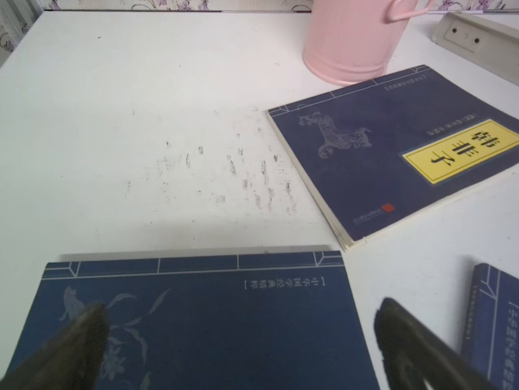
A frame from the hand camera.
Which of the image's two halves, right or left, should you print if you want the book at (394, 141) out of the print?
A. left
B. right
A. left
If I flick the book sideways toward whichever left-or-right border of the image is closest, does it go left or right?
A. right
B. left
A. right
